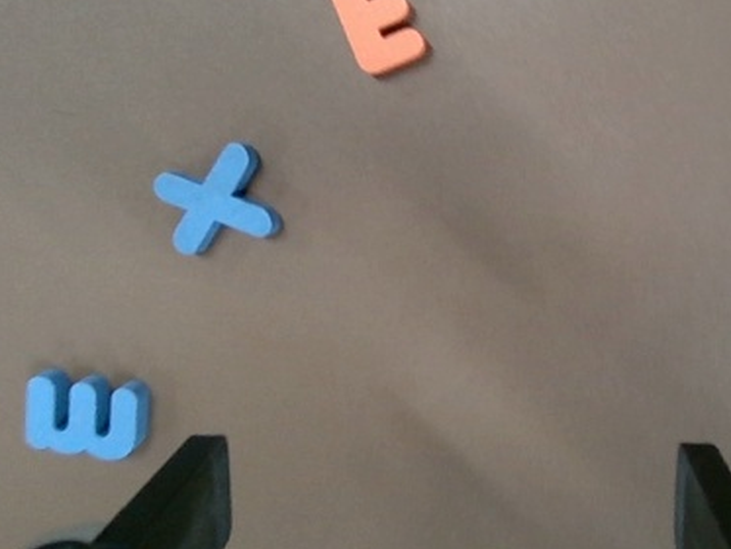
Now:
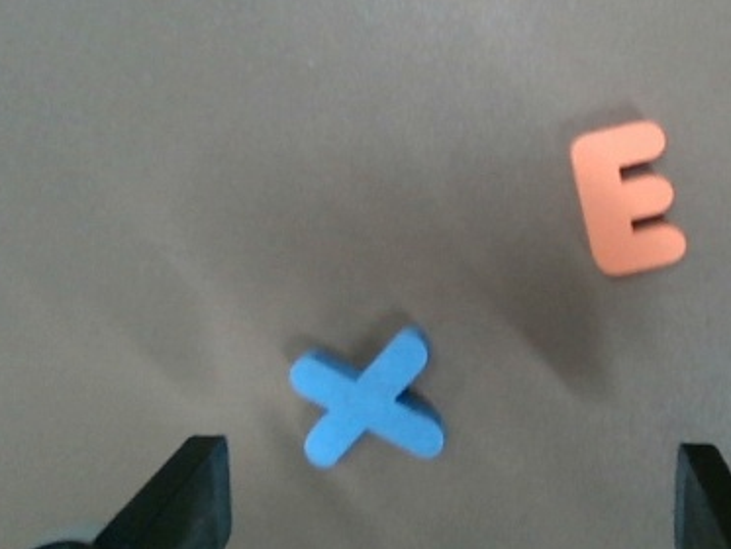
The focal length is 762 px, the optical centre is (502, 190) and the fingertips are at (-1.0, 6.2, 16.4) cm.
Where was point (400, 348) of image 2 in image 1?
[230, 154]
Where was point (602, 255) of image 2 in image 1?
[362, 57]
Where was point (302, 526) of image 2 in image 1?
[185, 305]
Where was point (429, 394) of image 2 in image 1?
[256, 186]
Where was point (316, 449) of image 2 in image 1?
[181, 241]
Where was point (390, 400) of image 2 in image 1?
[228, 195]
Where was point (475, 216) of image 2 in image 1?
[268, 45]
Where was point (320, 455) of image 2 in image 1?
[185, 245]
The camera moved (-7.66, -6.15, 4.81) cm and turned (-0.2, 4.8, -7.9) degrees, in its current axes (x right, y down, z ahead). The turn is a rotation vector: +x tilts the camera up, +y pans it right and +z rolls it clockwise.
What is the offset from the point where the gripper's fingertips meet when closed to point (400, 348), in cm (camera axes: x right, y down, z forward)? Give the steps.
Same point in image 1: (230, 154)
Lens distortion: small
Corrected for the turn = (230, 154) rotated by (0.2, -4.8, 7.9) degrees = (164, 107)
Shift in y = 107 − 348 = -241 px
Pixels from centre = 107 − 190 = -83 px
Depth = (focal length × move down − pixels from centre × move ahead) / shift = (762 × (-6.15) − (-83) × 4.81) / (-241) = (-4686.3 − (-399.23)) / (-241) = -4287.07 / (-241) = 17.8 cm
Right of the camera = (x − centre x) × depth / focal length = (400 − 502) × 17.8 / 762 = -2.4 cm
Down from the camera = (y − centre y) × depth / focal length = (348 − 190) × 17.8 / 762 = 3.7 cm
Offset = (right, down, depth) − fingertips = (-2.4, 3.7, 17.8) − (-1.0, 6.2, 16.4) = (-1.4, -2.5, 1.4) cm
Between the fingers? no
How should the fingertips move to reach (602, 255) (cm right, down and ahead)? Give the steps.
Same point in image 1: (362, 57)
Lens distortion: small
Corrected for the turn = (362, 57) rotated by (0.2, -4.8, 7.9) degrees = (315, 29)
Shift in x = 315 − 602 = -287 px
Pixels from centre = 315 − 502 = -187 px
Depth = (focal length × move right − pixels from centre × move ahead) / shift = (762 × (-7.66) − (-187) × 4.81) / (-287) = (-5836.92 − (-899.47)) / (-287) = -4937.45 / (-287) = 17.2 cm
Right of the camera = (x − centre x) × depth / focal length = (602 − 502) × 17.2 / 762 = 2.3 cm
Down from the camera = (y − centre y) × depth / focal length = (255 − 190) × 17.2 / 762 = 1.5 cm
Offset = (right, down, depth) − fingertips = (2.3, 1.5, 17.2) − (-1.0, 6.2, 16.4) = (3.3, -4.7, 0.8) cm
Between the fingers? no
